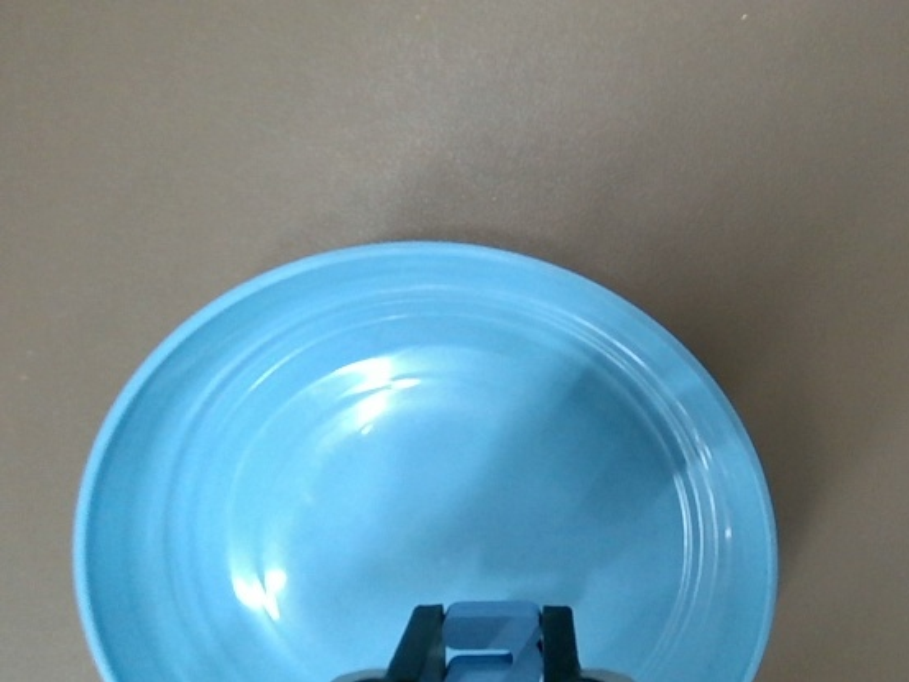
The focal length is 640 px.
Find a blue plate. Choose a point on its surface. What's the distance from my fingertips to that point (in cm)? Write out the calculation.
Where the fingertips would meet: at (491, 642), depth ≈ 16.4 cm
Blue plate: at (392, 428), depth ≈ 18.7 cm
Ahead = object depth − fingertip depth = 18.7 − 16.4 = 2.3 cm
Right of the fingertips ≈ -3.0 cm
Down from the fingertips ≈ -5.4 cm
Distance = √(ahead² + right² + down²) = √(2.3² + (-3.0)² + (-5.4)²) = 6.6 cm
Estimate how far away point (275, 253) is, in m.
0.181
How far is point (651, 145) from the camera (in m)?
0.178
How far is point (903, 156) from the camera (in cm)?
18.1
